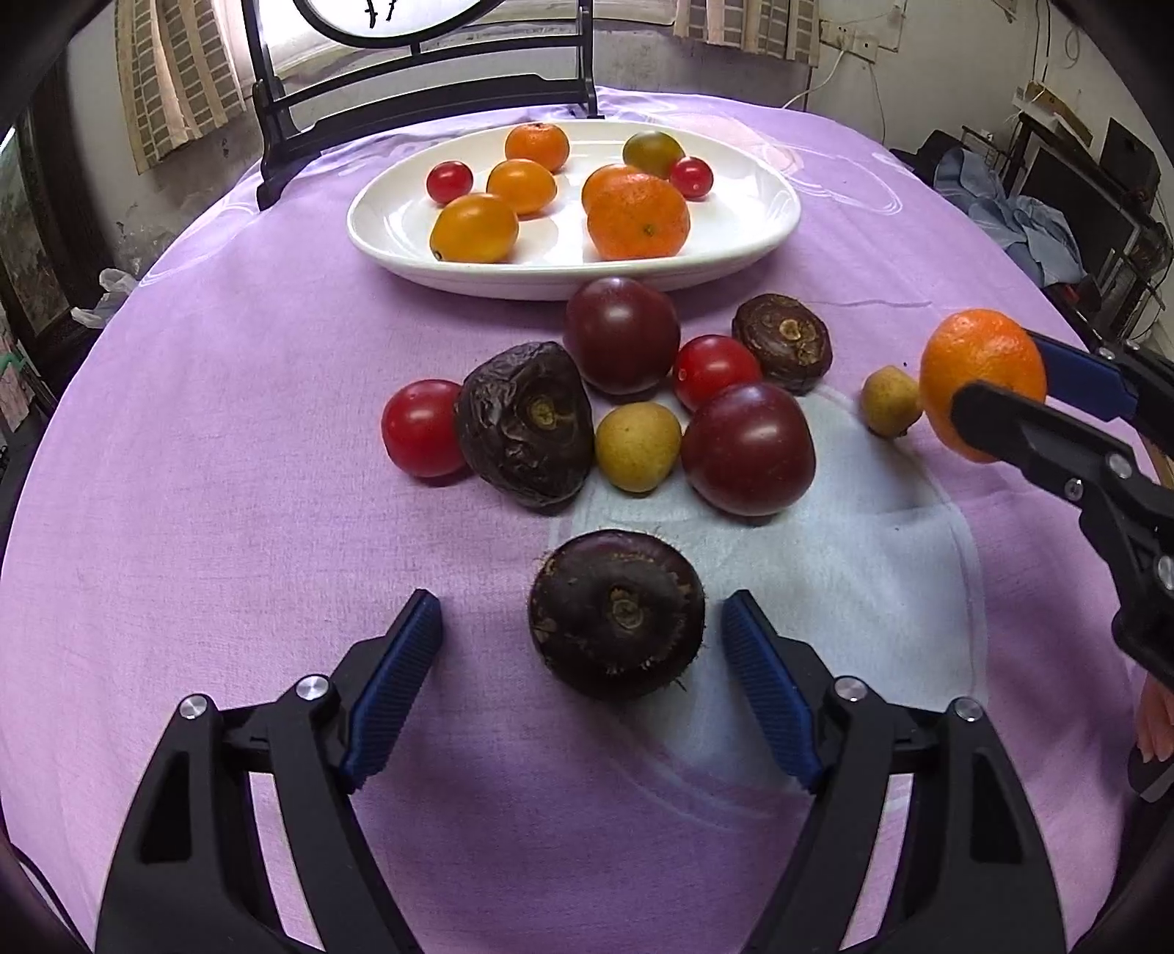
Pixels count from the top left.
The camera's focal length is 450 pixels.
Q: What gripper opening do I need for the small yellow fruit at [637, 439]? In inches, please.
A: 1.0 inches
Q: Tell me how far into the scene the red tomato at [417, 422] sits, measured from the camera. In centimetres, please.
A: 12.4 centimetres
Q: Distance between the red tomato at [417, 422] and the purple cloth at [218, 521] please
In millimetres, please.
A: 96 millimetres
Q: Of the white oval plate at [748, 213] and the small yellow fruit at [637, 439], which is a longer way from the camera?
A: The white oval plate
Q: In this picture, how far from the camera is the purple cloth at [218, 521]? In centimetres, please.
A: 13.0 centimetres
